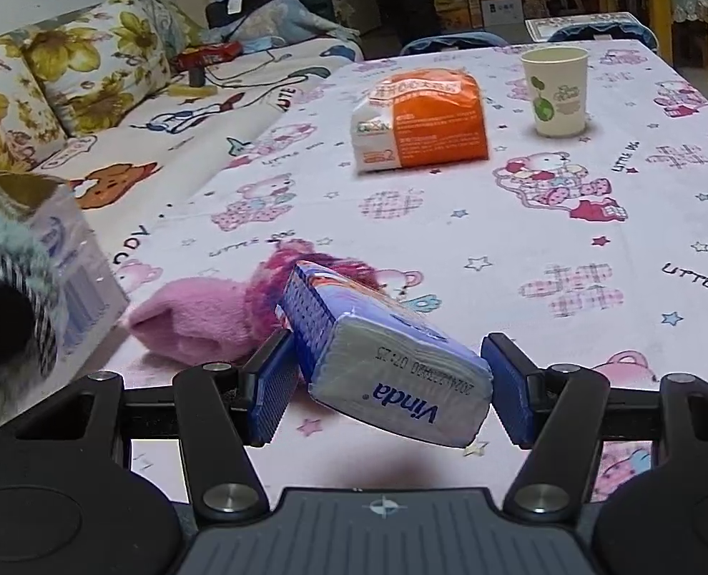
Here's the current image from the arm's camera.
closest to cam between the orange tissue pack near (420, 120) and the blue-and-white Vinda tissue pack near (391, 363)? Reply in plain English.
Comparing the orange tissue pack near (420, 120) and the blue-and-white Vinda tissue pack near (391, 363), the smaller distance from the camera belongs to the blue-and-white Vinda tissue pack.

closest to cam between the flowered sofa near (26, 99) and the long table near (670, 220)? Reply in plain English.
Comparing the flowered sofa near (26, 99) and the long table near (670, 220), the smaller distance from the camera belongs to the long table.

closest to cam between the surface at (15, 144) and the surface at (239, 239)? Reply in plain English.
Comparing the surface at (15, 144) and the surface at (239, 239), the smaller distance from the camera belongs to the surface at (239, 239).

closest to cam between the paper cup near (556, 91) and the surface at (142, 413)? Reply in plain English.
Comparing the paper cup near (556, 91) and the surface at (142, 413), the smaller distance from the camera belongs to the surface at (142, 413).

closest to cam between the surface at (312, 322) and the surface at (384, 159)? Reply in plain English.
Comparing the surface at (312, 322) and the surface at (384, 159), the smaller distance from the camera belongs to the surface at (312, 322).

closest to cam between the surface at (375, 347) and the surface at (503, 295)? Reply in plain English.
Comparing the surface at (375, 347) and the surface at (503, 295), the smaller distance from the camera belongs to the surface at (375, 347).

